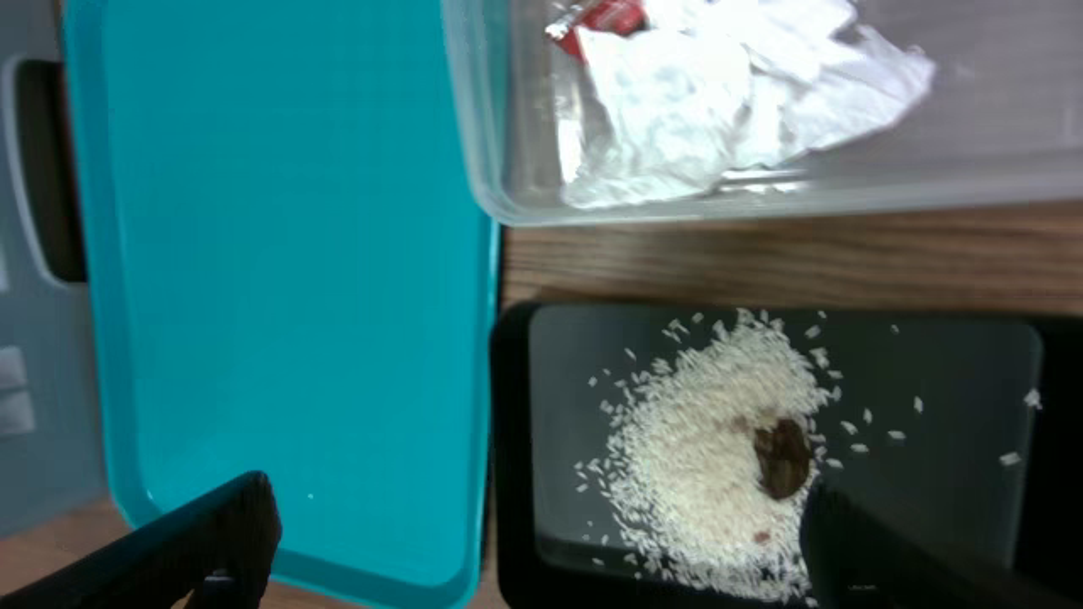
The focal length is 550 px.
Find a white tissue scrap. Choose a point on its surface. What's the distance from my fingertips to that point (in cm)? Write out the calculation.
Where the fingertips would meet: at (535, 504), depth ≈ 9.5 cm
White tissue scrap: at (735, 90), depth ≈ 22.4 cm
Ahead = object depth - fingertip depth = 22.4 - 9.5 = 12.9 cm
Right of the fingertips ≈ 8.1 cm
Down from the fingertips ≈ -12.2 cm
Distance = √(ahead² + right² + down²) = √(12.9² + 8.1² + (-12.2)²) = 19.5 cm
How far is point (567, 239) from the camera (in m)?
0.304
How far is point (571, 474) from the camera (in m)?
0.326
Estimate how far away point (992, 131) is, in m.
0.238
